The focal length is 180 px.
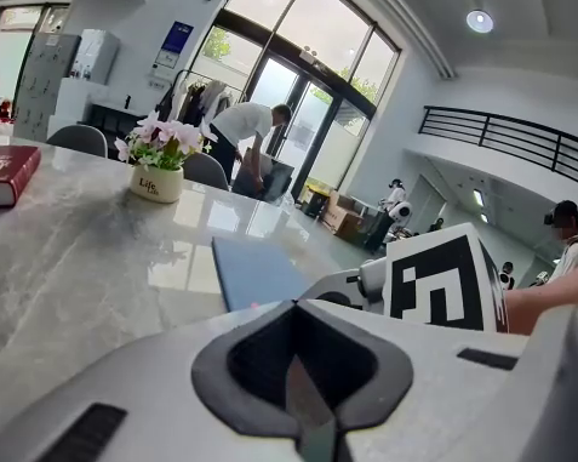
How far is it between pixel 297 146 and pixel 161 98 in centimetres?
239.1

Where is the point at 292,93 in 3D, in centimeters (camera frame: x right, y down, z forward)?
(6.0, -239.3, 269.8)

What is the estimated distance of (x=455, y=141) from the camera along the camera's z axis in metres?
2.775

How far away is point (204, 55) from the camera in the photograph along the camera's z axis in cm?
191.8

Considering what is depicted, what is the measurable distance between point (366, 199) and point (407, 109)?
234.3cm

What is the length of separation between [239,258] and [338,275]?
196 mm

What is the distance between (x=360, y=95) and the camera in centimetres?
301.4

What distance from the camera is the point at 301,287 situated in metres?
0.321

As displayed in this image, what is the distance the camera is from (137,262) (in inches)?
8.51

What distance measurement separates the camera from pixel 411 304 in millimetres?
88

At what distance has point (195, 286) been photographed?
0.235 metres

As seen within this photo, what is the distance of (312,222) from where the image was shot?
352.7 cm

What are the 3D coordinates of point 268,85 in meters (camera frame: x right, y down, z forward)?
(-0.355, -2.424, 2.508)

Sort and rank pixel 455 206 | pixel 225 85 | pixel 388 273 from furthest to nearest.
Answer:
1. pixel 455 206
2. pixel 225 85
3. pixel 388 273

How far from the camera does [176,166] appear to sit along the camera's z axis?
1.222 feet

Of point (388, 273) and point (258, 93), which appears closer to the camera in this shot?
point (388, 273)

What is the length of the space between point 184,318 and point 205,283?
0.218 feet

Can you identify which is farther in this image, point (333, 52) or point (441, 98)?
point (441, 98)

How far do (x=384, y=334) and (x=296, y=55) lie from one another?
3.744 m

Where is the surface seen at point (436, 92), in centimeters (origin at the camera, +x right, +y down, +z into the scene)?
(369.6, -332.5, 302.0)

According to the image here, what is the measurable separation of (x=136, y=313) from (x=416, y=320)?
24.9 cm

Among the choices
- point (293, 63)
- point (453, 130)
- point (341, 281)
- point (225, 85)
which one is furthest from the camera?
point (453, 130)

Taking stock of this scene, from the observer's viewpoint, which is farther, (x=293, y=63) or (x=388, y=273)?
(x=293, y=63)
